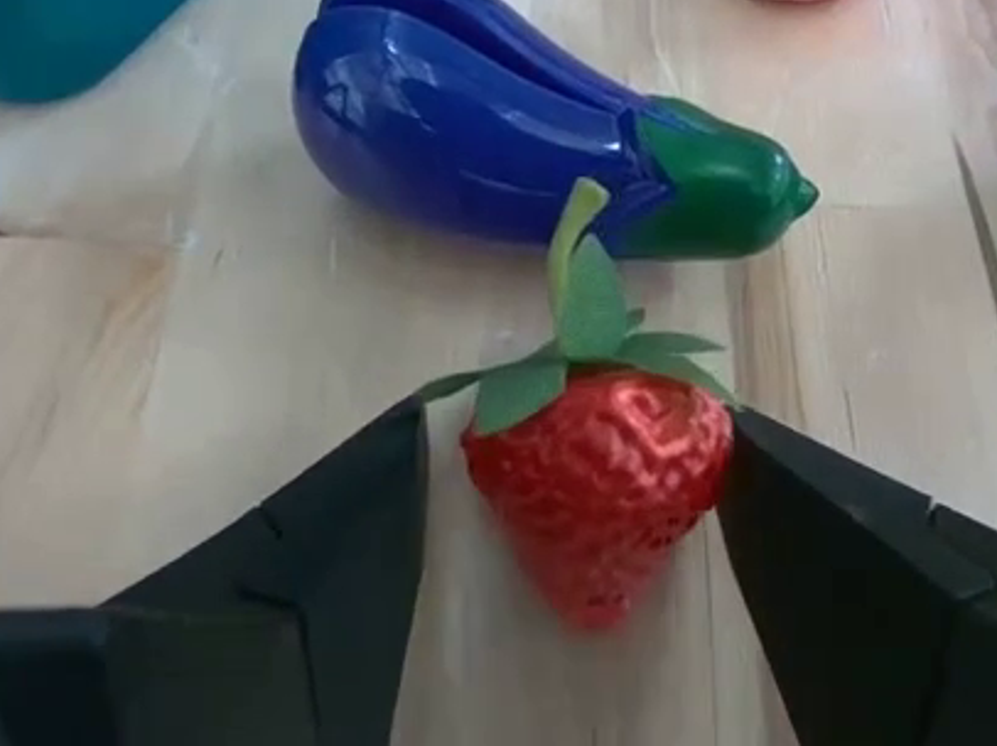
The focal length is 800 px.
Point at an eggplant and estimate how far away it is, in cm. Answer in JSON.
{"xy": [497, 109], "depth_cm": 10.7}
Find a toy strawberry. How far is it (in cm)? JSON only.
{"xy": [597, 484], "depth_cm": 8.9}
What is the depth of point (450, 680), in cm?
10.2
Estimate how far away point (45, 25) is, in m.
0.125
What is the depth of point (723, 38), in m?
0.150
